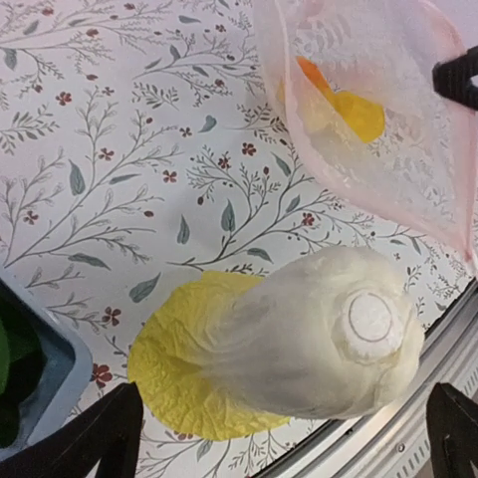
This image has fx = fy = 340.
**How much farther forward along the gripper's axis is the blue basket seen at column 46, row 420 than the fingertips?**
0.8 cm.

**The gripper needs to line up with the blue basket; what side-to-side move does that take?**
Left 11.7 cm.

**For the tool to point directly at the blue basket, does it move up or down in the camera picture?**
Down.

